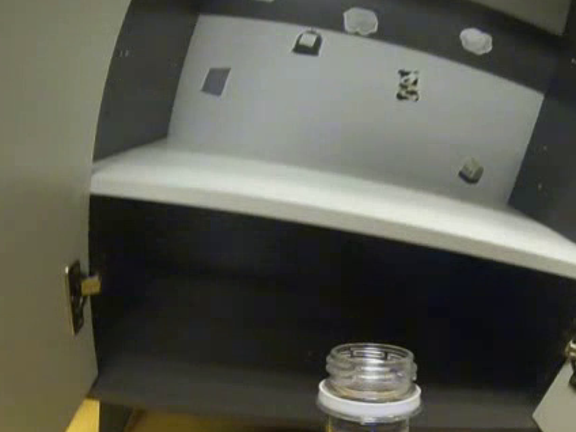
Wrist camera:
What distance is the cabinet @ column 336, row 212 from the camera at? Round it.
12 in
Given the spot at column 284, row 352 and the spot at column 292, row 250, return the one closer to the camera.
The spot at column 284, row 352
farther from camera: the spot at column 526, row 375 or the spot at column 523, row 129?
The spot at column 523, row 129
